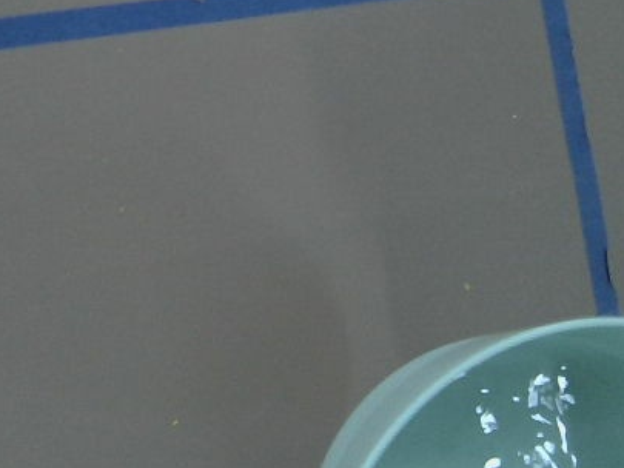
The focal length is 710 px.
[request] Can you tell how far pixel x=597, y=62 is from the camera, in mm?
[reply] 285 mm from the camera.
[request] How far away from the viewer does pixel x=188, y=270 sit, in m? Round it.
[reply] I'd say 0.24 m.
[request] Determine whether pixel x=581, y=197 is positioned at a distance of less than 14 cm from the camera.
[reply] Nope
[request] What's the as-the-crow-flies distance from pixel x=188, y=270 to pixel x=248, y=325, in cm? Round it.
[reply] Straight line: 3 cm.
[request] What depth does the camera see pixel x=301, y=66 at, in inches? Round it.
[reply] 10 in, roughly.
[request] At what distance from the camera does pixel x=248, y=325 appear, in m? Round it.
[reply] That's 0.25 m.
